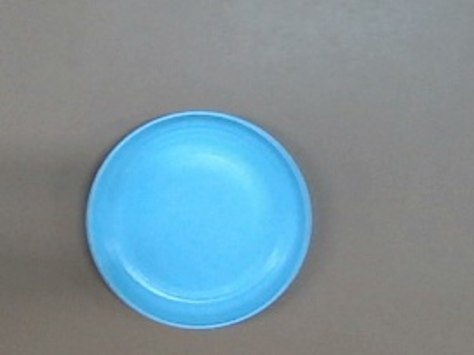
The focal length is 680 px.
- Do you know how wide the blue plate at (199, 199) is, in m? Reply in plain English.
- Around 0.198 metres across.
